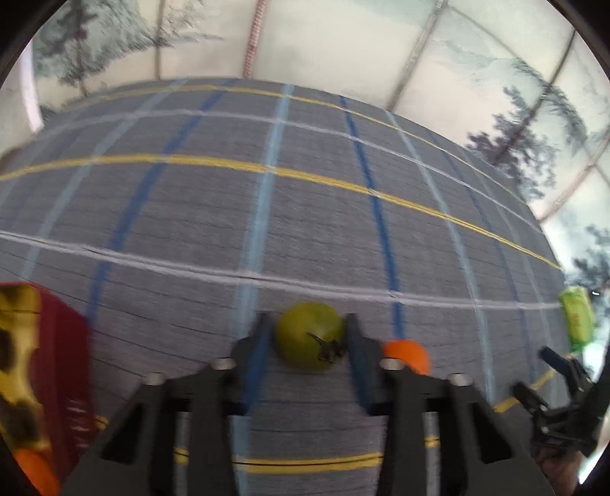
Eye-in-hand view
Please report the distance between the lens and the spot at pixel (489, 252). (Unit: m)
0.235 m
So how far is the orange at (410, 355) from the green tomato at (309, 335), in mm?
56 mm
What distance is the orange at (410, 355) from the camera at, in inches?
4.3 in
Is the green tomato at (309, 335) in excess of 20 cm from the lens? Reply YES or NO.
NO
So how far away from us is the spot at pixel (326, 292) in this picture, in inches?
5.9 in
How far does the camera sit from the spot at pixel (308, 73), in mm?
567 mm
